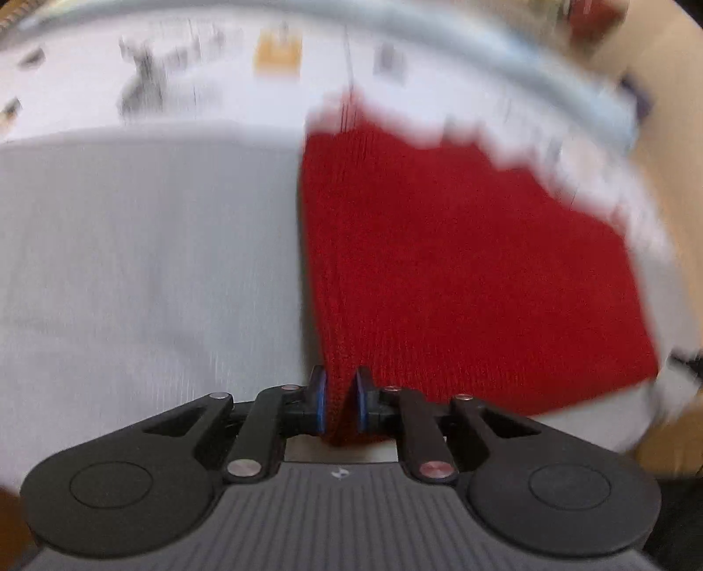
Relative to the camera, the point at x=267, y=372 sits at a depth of 21.1 centimetres.
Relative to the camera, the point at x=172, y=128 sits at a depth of 25.8 centimetres.
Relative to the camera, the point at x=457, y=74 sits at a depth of 44.7 centimetres.
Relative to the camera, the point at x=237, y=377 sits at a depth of 20.5 centimetres.
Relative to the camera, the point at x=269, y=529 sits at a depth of 4.4 centimetres.
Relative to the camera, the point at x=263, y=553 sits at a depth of 3.8 centimetres.
